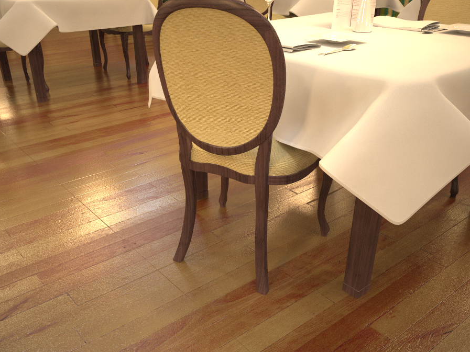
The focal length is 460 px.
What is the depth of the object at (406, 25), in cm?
197.6
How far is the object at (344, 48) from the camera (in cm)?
151.1
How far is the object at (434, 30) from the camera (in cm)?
185.5
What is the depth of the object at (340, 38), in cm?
166.1
